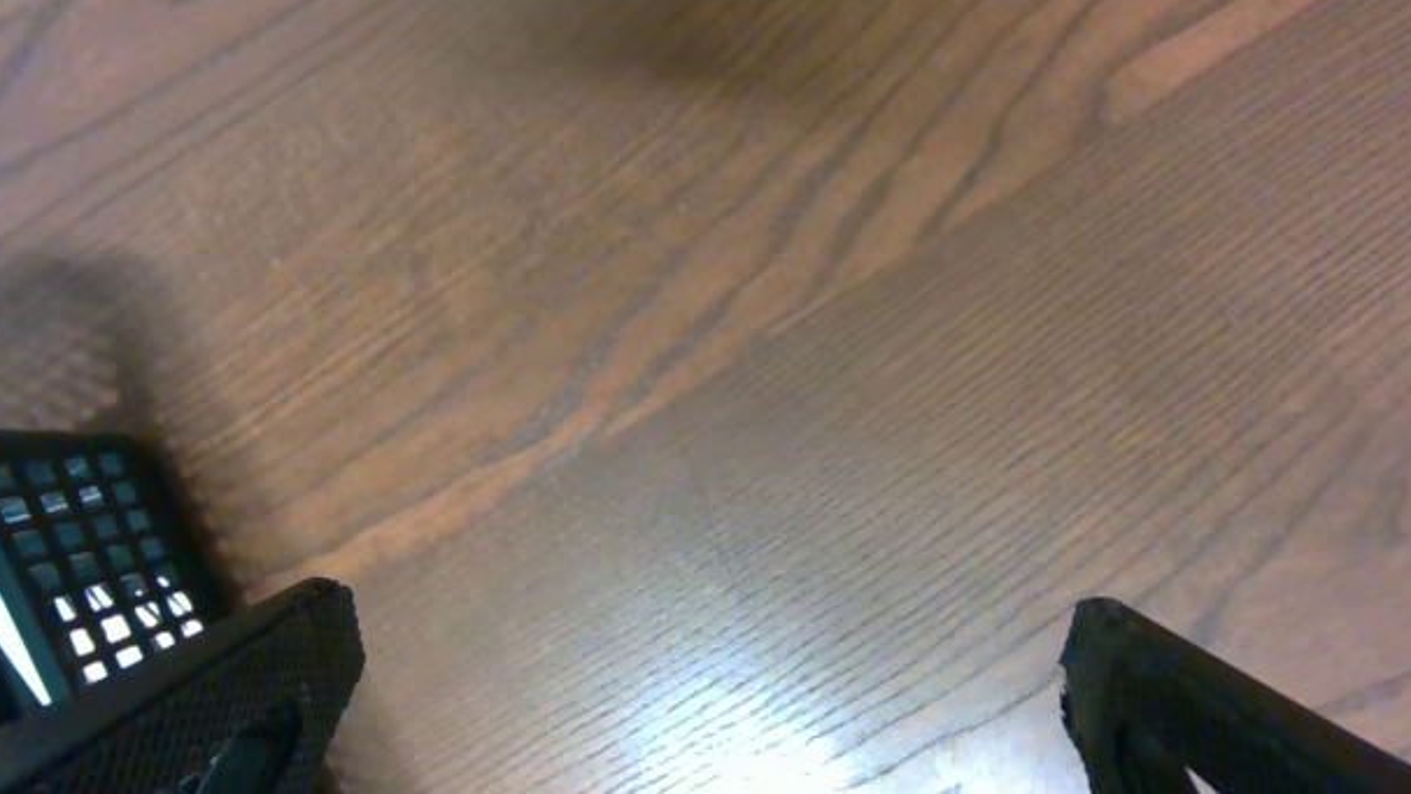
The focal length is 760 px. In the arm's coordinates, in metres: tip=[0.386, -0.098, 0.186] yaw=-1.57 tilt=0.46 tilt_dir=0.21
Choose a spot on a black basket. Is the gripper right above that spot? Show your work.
Black basket: pixel (89, 559)
Where the gripper would land: (760, 475)
Offset right in the image ≈ -0.231 m
Offset up in the image ≈ -0.030 m
Image right, in the arm's axes = (cos(yaw), sin(yaw)) = (cos(-1.57), sin(-1.57)) = (0.001, -1.000)
Image up, in the arm's axes = (-sin(yaw), cos(yaw)) = (1.000, 0.001)
Move = offset right · image right + offset up · image up = -0.231 · (0.001, -1.000) + (-0.030) · (1.000, 0.001) = (-0.030, 0.231) m
Target = tip + move = (0.386, -0.098) + (-0.030, 0.231) = (0.356, 0.133) m
Distance to move = √((-0.030)² + 0.231²) = 0.233 m
Lined up (within 0.02 m)? 0.233 ≥ 0.02, so no
